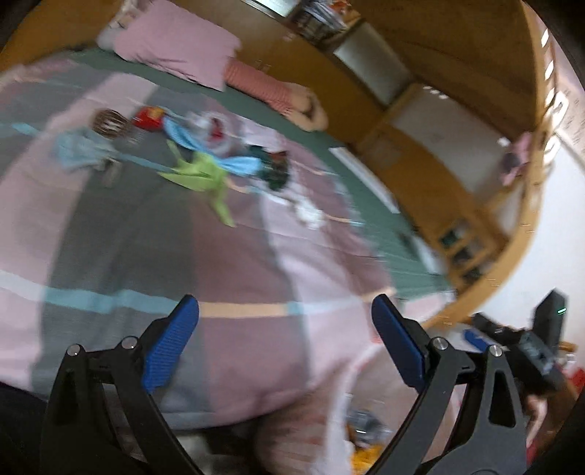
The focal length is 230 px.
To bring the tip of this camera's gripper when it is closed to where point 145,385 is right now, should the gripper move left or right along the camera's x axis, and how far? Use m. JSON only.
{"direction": "left", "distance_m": 0.044}

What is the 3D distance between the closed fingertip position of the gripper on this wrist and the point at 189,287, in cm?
10.5

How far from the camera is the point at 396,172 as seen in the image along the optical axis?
145.4cm

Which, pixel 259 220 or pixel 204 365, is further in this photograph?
pixel 259 220

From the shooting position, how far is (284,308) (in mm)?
242

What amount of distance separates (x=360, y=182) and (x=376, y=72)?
1112 millimetres

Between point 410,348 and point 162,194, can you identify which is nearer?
point 410,348

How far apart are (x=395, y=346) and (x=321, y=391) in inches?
5.99

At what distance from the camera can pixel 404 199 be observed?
53.72 inches

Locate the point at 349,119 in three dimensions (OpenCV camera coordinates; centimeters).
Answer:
(52.2, -91.7, 155.9)

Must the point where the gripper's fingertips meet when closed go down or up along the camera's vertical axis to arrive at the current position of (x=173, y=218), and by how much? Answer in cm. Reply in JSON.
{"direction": "up", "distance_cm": 5.3}

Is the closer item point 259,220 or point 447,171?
point 259,220

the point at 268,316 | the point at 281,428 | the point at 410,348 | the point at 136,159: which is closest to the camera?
the point at 410,348

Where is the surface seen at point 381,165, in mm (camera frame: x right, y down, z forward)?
(760, -540, 1567)

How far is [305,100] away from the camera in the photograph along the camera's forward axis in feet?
3.413

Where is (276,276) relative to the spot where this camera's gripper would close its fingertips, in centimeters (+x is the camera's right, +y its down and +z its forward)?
(-0.8, 1.5, 14.1)

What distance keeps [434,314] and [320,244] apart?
565 mm

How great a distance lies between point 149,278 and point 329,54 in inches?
65.08

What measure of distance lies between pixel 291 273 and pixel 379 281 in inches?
9.14

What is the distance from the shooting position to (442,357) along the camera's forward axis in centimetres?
5.5

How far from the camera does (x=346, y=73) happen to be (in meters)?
1.265

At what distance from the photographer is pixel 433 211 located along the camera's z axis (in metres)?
1.186

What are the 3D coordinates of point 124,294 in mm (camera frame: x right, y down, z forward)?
(-127, 48, 142)

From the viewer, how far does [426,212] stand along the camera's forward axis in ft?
4.011

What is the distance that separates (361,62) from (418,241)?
1.388 m

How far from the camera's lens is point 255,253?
0.274 m

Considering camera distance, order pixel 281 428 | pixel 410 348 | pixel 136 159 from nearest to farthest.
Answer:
pixel 410 348 → pixel 281 428 → pixel 136 159
